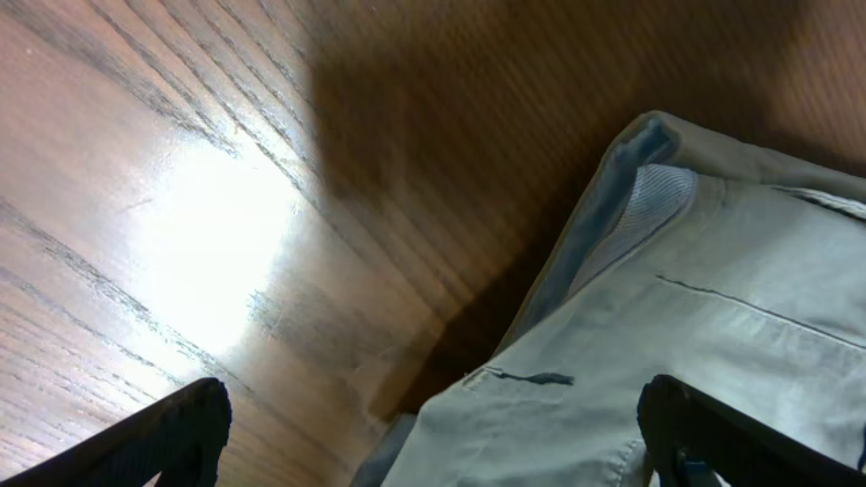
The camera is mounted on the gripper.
How much does the wrist need to advance for the fingertips to be even with the cloth near <713, 299>?
A: 36 millimeters
B: 76 millimeters
B
Side of the cloth near <713, 299> with respect to the end effector: left or right?
A: right
B: left
A
